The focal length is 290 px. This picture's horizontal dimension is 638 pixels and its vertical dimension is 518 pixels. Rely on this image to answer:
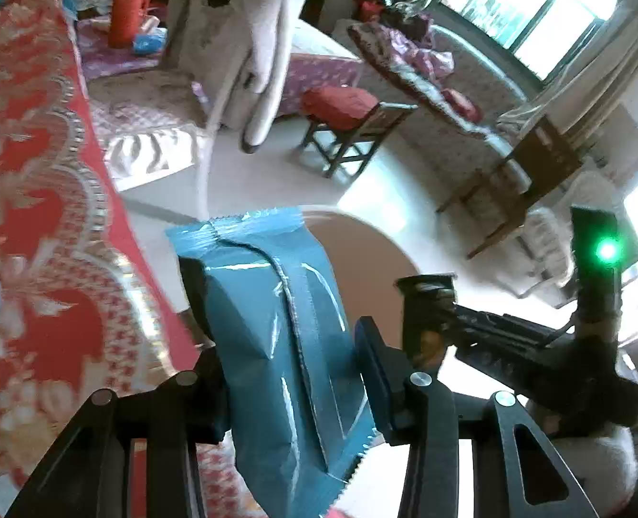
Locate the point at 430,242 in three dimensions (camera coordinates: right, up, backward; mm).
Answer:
(628, 93, -1569)

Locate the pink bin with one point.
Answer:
(369, 243)

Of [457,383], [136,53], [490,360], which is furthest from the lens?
[457,383]

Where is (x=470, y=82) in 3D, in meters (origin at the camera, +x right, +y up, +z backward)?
(1.356, 1.529, -1.991)

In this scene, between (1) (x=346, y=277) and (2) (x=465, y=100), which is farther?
(2) (x=465, y=100)

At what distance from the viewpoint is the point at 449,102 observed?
1.839 m

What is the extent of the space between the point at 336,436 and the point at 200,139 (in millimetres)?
776

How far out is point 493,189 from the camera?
53.10 inches

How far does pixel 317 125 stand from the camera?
139.6cm

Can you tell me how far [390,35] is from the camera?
70.39 inches

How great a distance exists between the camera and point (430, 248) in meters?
1.539

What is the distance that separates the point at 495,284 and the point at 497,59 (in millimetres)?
2257

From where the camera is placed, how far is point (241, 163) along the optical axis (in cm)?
127.0

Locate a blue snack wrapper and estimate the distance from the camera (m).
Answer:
(278,348), 0.076 m

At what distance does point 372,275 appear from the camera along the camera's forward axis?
1.329 ft

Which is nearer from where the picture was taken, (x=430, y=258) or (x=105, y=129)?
(x=105, y=129)

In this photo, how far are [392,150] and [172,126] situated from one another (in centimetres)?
160.6

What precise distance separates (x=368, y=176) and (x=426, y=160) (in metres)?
0.695

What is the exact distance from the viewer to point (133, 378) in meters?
0.146
